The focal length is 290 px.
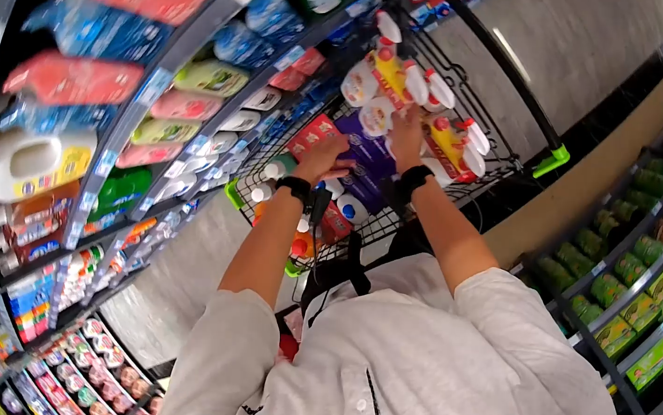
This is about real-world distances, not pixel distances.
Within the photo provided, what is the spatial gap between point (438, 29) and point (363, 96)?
1017 mm

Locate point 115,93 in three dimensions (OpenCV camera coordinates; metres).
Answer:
(-0.365, -0.180, 0.351)

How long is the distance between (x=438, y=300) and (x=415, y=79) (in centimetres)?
42.6

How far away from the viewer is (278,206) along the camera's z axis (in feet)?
1.50

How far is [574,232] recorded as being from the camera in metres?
1.28

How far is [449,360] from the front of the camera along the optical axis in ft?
0.74

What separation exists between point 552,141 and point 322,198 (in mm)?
472

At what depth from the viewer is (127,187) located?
0.73 meters

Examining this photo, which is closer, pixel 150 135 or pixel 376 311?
pixel 376 311

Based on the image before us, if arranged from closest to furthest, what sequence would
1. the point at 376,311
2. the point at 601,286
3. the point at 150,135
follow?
the point at 376,311, the point at 150,135, the point at 601,286

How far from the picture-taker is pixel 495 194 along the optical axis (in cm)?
146.9

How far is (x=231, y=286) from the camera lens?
362 millimetres

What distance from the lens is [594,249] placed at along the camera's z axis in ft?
3.38

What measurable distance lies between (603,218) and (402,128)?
4.919 ft

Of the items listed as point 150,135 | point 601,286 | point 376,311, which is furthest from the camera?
point 601,286

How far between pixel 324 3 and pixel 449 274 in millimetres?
593

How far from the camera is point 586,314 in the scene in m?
0.79

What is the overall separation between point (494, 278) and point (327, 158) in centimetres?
35.2

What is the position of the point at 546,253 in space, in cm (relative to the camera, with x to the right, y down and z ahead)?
(124.6, 28.7, 132.1)

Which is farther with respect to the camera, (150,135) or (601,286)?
(601,286)

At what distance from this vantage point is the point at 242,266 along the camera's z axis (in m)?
0.39

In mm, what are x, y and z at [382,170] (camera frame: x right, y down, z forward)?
(156, -114, 871)
